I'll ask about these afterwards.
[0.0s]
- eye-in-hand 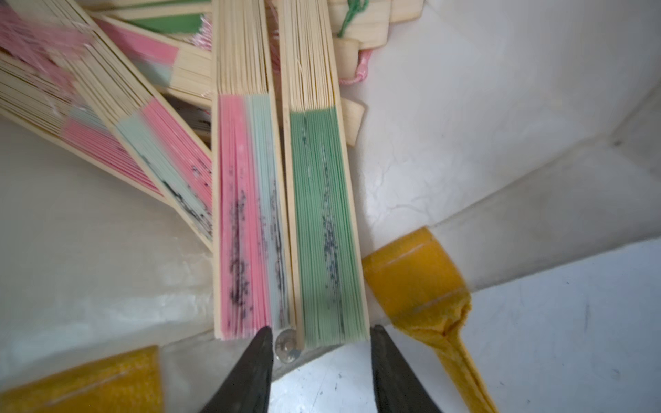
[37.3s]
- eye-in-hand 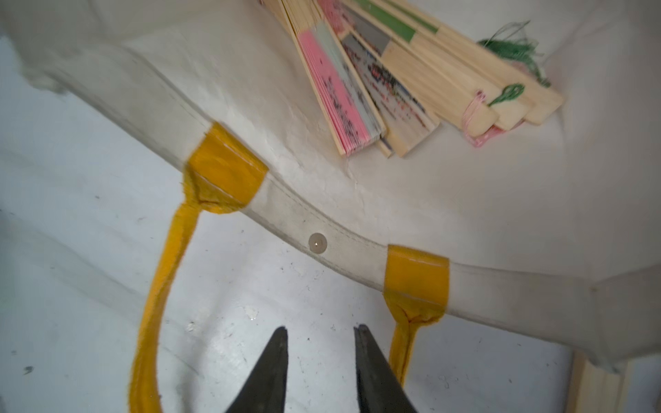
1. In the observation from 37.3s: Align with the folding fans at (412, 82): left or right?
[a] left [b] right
b
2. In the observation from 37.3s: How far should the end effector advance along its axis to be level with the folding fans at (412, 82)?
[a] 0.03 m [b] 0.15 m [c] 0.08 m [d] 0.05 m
b
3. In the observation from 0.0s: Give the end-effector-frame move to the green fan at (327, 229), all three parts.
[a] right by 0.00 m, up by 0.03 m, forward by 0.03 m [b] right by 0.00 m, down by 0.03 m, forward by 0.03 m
a
